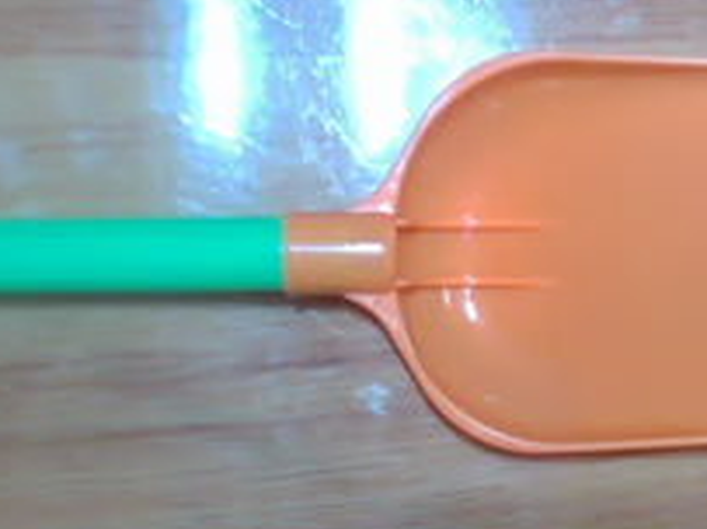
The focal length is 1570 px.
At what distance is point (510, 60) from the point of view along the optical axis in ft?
1.308

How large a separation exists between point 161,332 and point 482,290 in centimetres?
8.8

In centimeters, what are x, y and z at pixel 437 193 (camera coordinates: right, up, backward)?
(2.2, 1.9, -41.2)

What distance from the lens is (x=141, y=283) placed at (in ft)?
1.322

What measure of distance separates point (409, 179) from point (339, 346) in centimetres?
5.1

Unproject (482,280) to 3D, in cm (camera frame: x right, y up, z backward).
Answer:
(3.4, -0.4, -41.5)

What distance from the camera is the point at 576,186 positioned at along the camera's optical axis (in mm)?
410

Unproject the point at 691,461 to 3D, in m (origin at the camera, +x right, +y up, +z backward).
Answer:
(0.092, -0.053, -0.424)

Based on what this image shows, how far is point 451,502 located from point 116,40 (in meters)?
0.155

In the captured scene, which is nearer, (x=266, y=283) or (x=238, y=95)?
(x=266, y=283)

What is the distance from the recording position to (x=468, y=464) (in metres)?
0.426

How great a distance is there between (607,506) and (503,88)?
0.117 meters

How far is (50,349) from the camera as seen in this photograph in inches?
16.92

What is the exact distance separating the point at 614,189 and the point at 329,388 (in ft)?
0.307

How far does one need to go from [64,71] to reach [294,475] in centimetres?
12.6

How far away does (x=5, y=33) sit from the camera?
1.414 ft

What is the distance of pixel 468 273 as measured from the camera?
1.363 feet

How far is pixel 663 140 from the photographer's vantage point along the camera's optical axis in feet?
1.316

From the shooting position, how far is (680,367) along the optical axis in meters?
0.400

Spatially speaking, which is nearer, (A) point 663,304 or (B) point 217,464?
(A) point 663,304

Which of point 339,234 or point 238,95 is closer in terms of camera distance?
point 339,234
